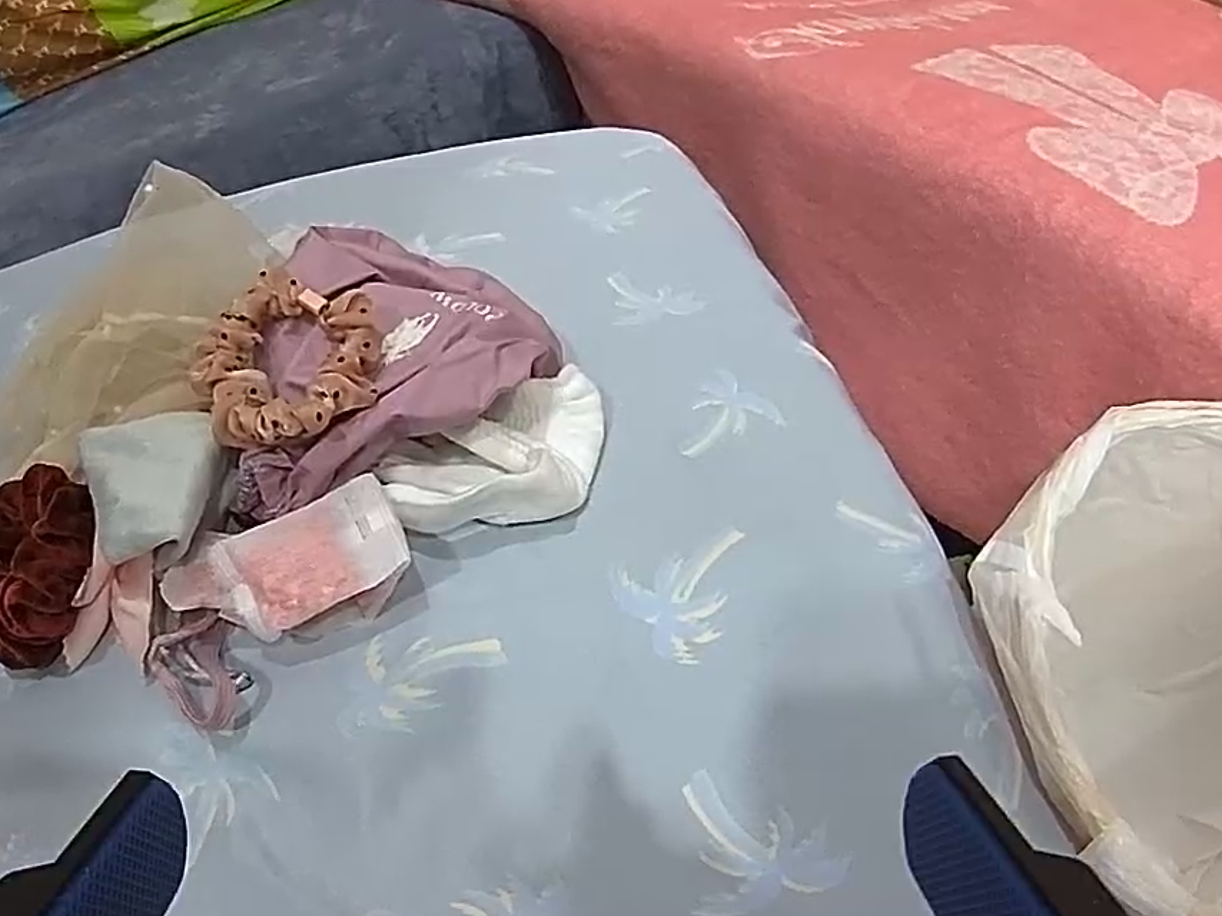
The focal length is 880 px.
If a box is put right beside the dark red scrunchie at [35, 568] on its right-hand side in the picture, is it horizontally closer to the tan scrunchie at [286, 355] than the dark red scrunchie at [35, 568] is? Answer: yes
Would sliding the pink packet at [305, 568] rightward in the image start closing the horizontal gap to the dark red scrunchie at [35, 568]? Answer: no
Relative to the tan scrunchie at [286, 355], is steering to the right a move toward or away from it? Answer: away from
